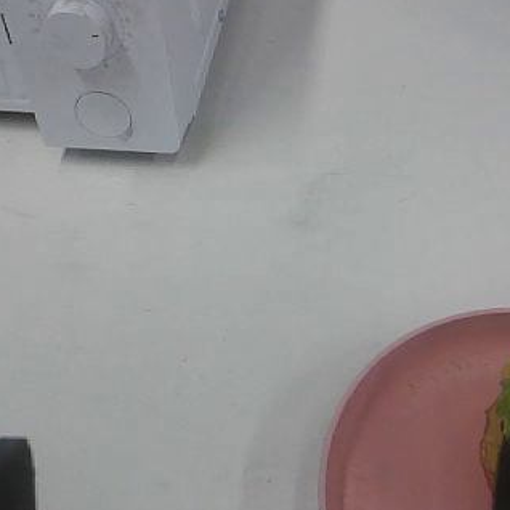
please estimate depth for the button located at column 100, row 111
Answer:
Approximately 50.8 centimeters.
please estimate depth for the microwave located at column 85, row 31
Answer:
Approximately 44.7 centimeters.
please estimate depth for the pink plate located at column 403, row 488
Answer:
Approximately 37.9 centimeters.
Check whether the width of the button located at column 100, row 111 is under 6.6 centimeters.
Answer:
Yes.
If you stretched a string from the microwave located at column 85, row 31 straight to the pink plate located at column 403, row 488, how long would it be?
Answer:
Close to 29.7 centimeters.
